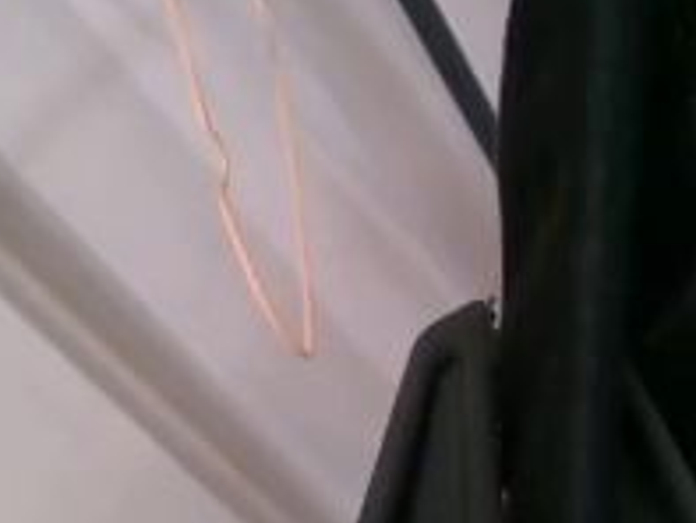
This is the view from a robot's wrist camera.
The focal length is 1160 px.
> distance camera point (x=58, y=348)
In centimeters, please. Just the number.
103.6
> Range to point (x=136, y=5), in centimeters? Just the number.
103.8
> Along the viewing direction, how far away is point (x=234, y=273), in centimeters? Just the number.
113.9
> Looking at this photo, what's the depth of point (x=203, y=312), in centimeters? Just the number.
112.0
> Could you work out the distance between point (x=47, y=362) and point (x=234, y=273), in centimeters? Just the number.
20.4
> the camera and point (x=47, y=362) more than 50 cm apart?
yes
